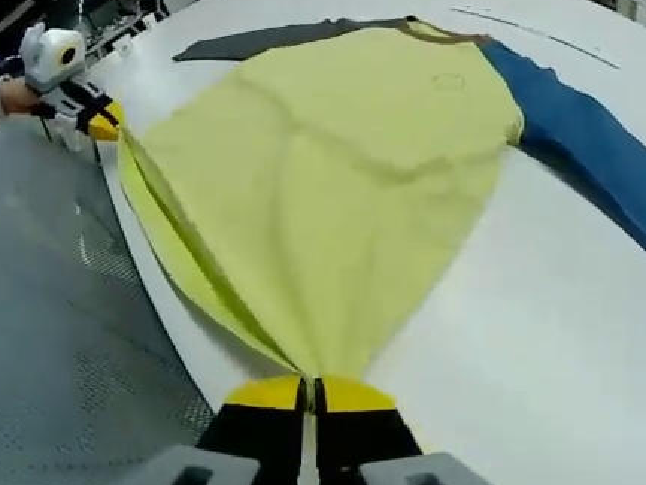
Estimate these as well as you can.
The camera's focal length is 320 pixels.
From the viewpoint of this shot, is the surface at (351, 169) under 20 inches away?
yes
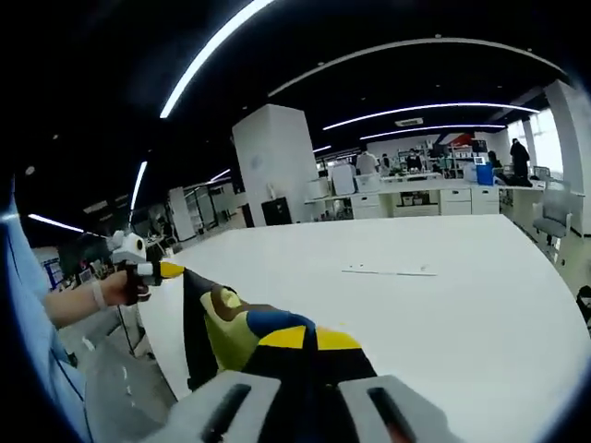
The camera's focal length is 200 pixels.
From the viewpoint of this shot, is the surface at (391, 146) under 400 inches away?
yes
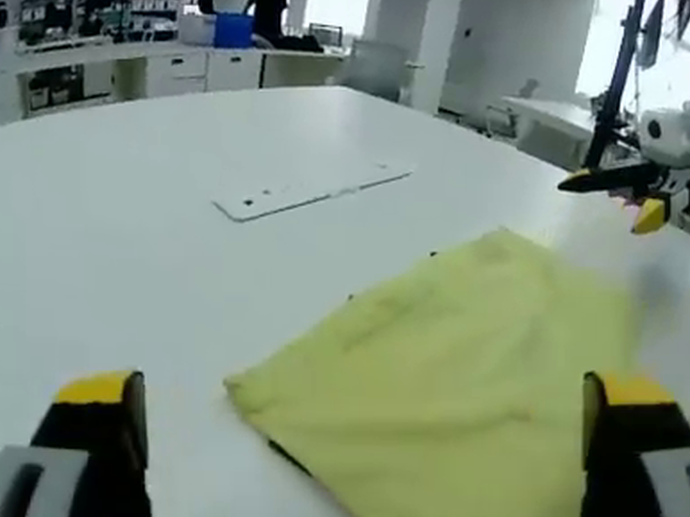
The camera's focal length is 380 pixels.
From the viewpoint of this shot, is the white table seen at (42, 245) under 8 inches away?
no
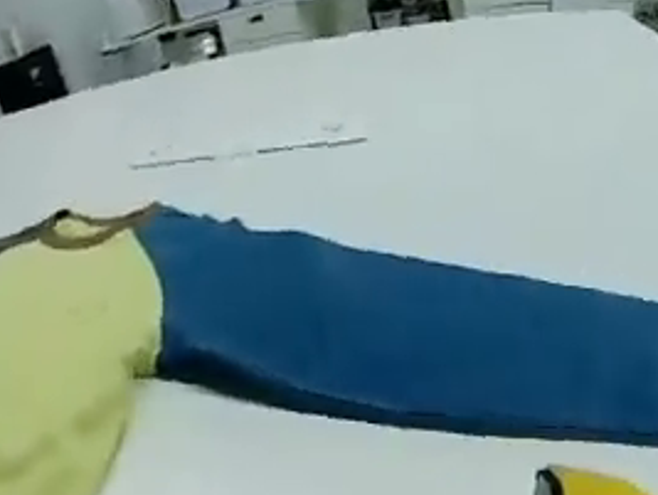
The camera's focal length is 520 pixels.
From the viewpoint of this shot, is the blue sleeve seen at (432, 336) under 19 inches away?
yes
